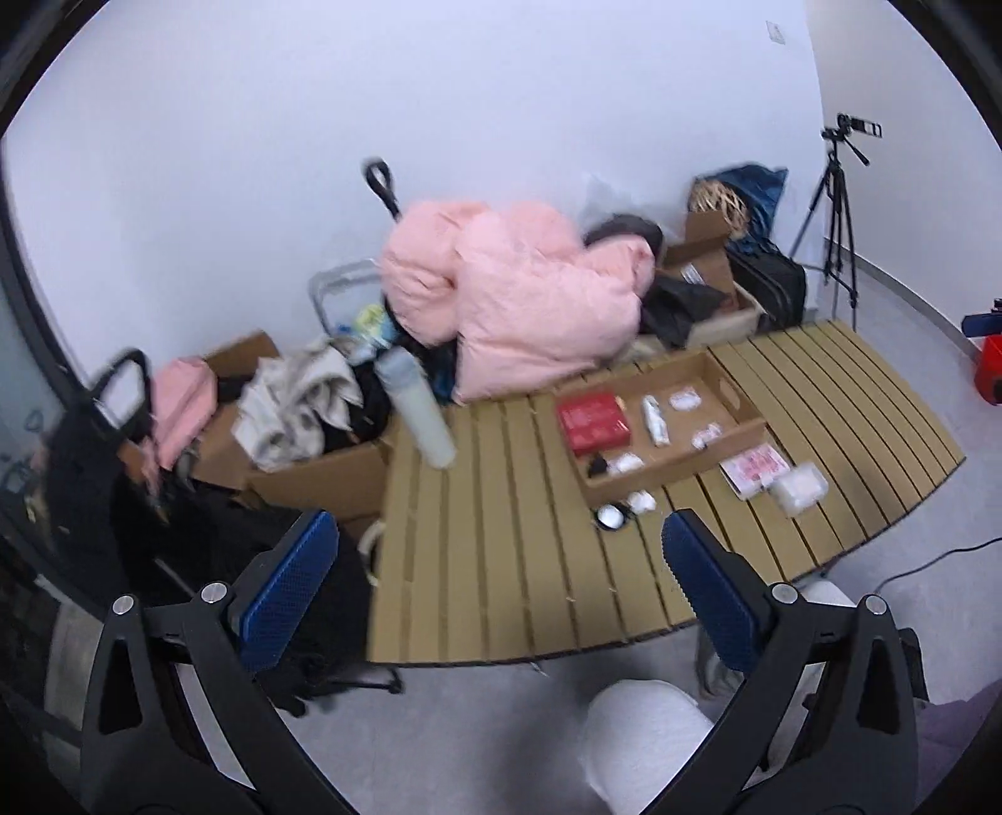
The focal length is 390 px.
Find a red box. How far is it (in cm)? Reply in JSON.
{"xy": [592, 422], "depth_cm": 63.0}
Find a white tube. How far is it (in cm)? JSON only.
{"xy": [655, 418], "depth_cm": 61.3}
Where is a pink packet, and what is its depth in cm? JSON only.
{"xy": [755, 467], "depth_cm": 49.3}
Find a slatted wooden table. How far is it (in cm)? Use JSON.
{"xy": [501, 564], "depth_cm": 51.8}
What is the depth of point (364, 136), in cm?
86.6
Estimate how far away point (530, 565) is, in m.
0.506
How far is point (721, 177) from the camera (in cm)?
90.9
